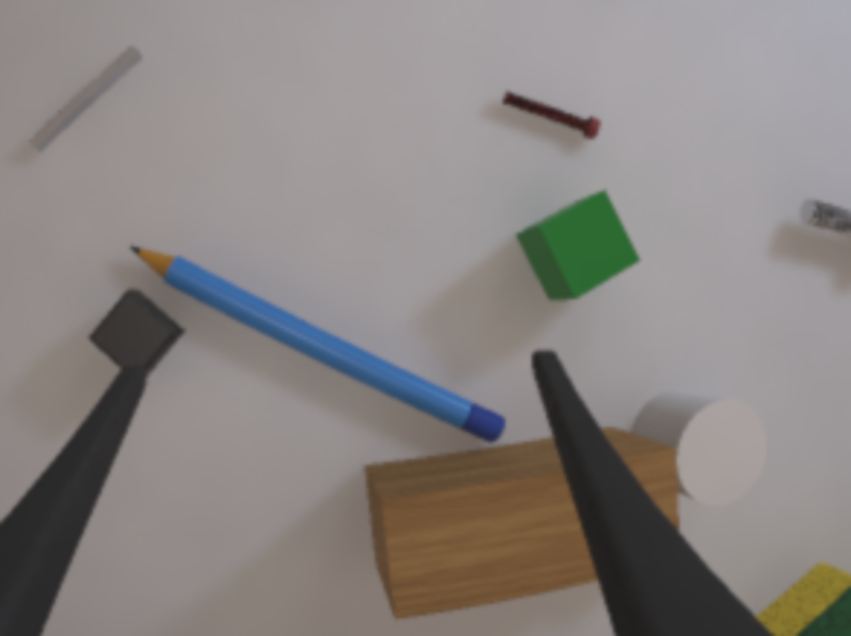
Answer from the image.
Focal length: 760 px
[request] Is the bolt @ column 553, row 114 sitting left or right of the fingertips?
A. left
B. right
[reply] B. right
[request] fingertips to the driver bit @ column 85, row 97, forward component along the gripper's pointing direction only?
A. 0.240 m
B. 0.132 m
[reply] B. 0.132 m
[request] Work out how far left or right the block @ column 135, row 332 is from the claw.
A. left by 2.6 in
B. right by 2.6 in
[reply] A. left by 2.6 in
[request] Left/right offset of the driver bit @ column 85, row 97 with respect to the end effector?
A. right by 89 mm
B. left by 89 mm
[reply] B. left by 89 mm
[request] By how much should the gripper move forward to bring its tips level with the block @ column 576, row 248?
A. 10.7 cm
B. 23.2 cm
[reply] A. 10.7 cm
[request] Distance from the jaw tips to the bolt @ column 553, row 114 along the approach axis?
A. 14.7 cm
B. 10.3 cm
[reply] A. 14.7 cm
